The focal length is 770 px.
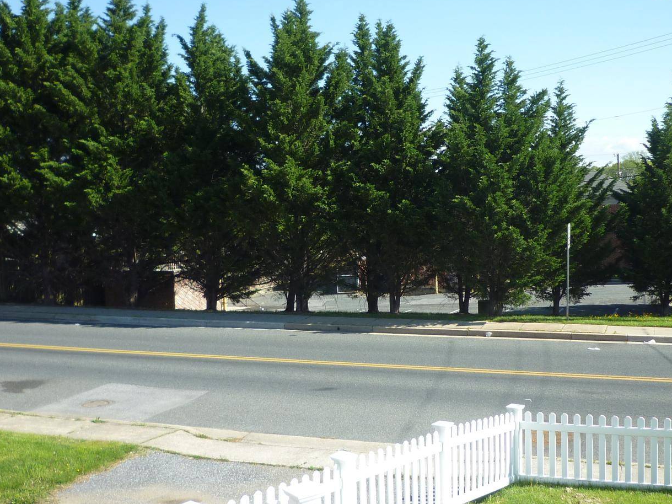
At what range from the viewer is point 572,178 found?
933 inches

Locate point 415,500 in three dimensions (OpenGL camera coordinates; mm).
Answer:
(768, -2386, -7257)

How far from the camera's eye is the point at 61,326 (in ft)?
81.3

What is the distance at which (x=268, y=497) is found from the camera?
5124 mm

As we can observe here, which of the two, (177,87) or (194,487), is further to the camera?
(177,87)

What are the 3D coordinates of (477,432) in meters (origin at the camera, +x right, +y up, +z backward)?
(1.47, -1.87, -7.84)

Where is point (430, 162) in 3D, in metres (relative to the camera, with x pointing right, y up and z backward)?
(3.12, 2.95, -25.20)

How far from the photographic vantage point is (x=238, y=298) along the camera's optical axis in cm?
3006

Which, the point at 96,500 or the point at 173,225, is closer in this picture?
the point at 96,500

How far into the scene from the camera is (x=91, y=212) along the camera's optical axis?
95.4 feet

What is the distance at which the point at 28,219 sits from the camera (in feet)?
104

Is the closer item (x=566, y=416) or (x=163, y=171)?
(x=566, y=416)

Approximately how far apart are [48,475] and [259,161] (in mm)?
20543

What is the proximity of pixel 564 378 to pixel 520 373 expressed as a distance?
95 centimetres

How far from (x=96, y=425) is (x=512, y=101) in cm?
1672

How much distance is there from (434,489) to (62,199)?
2485 cm

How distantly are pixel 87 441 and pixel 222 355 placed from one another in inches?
290

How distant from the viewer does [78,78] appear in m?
28.9

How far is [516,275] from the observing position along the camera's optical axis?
76.1 feet

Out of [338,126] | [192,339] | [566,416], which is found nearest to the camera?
[566,416]

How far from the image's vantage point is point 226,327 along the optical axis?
23640 millimetres

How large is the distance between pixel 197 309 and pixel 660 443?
2381 centimetres

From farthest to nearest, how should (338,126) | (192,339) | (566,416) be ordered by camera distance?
(338,126), (192,339), (566,416)
